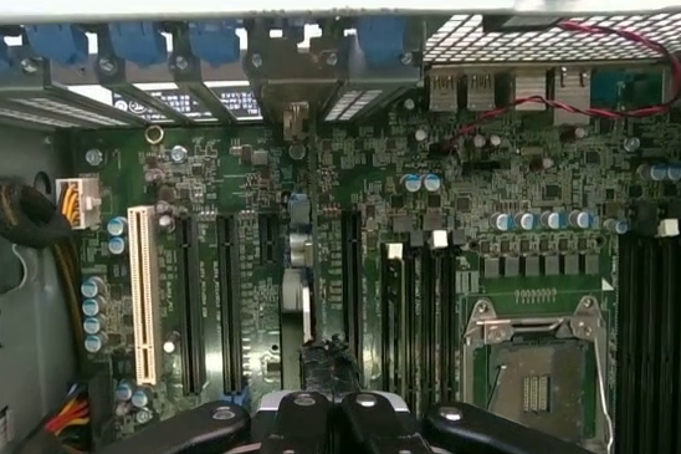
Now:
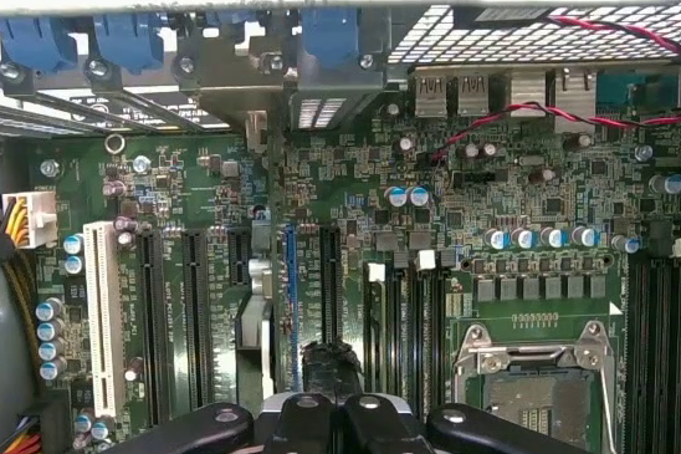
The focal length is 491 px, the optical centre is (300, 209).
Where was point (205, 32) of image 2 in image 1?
[271, 33]
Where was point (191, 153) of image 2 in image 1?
[225, 143]
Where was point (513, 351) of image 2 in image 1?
[516, 323]
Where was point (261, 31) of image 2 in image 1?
[319, 33]
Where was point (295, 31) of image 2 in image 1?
[347, 33]
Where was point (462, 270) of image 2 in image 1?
[470, 250]
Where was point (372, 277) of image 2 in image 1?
[390, 256]
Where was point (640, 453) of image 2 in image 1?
[629, 415]
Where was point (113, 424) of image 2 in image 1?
[151, 394]
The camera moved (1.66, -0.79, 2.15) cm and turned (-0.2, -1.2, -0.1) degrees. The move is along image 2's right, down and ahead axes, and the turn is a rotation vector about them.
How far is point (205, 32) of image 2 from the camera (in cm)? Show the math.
Match in image 1: (271, 33)
Lens distortion: small
Corrected for the turn = (271, 33) rotated by (0.2, 1.2, 0.1) degrees = (282, 31)
Parallax in x = 282 - 205 = 77 px
Pixels from centre = 282 - 300 = -18 px
Depth = (focal length · move right - pixels from centre · move ahead) / parallax = (491 · 1.66 - (-18) · 2.15) / 77 = (815.06 - (-38.7)) / 77 = 853.76 / 77 = 11.1 cm
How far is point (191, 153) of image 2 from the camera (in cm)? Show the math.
Match in image 1: (225, 143)
Lens distortion: small
Corrected for the turn = (225, 143) rotated by (0.2, 1.2, 0.1) degrees = (236, 141)
Parallax in x = 236 - 191 = 45 px
Pixels from centre = 236 - 300 = -64 px
Depth = (focal length · move right - pixels from centre · move ahead) / parallax = (491 · 1.66 - (-64) · 2.15) / 45 = (815.06 - (-137.6)) / 45 = 952.66 / 45 = 21.2 cm
